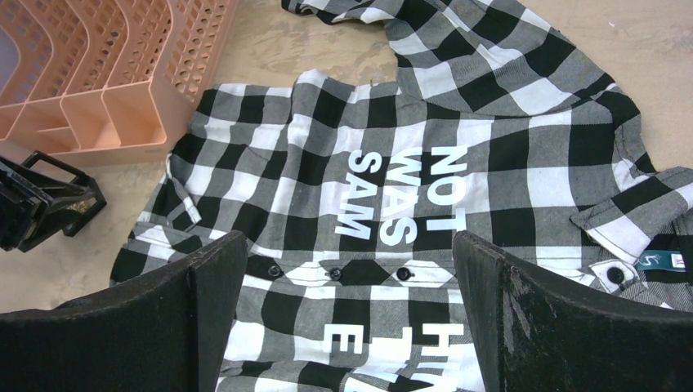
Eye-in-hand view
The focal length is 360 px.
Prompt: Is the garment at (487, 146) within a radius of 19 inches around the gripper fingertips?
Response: yes

